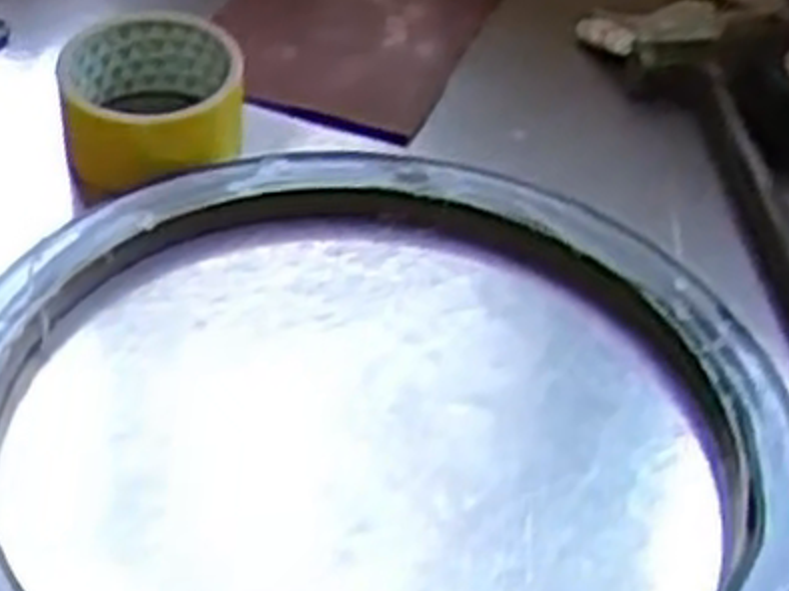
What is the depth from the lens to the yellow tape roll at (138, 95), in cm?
69.2
